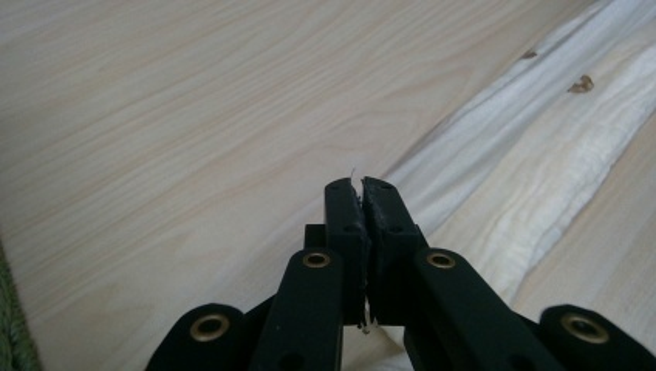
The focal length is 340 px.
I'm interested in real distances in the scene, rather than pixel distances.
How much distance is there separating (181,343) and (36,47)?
0.323 meters

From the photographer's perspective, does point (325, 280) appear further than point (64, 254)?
No

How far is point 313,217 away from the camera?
176 mm

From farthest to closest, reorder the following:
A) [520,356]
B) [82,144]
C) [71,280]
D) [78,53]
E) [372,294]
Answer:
[78,53] > [82,144] > [71,280] > [372,294] > [520,356]

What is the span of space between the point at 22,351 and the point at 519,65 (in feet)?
1.048

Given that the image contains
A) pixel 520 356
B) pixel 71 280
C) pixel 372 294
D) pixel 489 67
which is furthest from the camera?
pixel 489 67

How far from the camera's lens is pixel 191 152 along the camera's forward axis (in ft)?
0.662

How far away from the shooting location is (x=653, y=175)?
0.182 metres

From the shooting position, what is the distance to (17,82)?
0.241m

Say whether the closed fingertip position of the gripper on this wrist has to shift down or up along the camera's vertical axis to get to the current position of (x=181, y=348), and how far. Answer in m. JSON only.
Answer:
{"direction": "down", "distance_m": 0.019}

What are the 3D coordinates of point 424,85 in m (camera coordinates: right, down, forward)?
(0.065, -0.067, 0.226)

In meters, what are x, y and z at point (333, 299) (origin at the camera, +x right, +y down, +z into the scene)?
(0.001, 0.021, 0.062)

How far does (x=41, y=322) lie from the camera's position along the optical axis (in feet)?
0.503

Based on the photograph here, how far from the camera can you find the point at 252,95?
0.226m

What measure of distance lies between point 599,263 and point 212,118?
226 millimetres

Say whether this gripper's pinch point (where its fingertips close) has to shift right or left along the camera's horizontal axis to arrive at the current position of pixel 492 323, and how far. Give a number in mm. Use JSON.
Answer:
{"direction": "right", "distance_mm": 17}

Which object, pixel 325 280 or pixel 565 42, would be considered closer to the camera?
pixel 325 280

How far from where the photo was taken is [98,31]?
27.2cm

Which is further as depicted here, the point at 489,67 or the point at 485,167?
the point at 489,67

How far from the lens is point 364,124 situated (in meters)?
0.209

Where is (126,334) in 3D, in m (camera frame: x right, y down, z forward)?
(-0.091, 0.067, 0.149)

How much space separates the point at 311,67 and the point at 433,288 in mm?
206

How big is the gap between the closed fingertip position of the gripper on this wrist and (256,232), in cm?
7.7

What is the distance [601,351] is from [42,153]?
10.67 inches

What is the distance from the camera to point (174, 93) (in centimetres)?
22.9

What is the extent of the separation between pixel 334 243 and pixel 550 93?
0.212 m

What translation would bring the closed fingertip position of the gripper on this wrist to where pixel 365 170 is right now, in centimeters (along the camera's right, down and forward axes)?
(1.2, -1.6, 7.7)
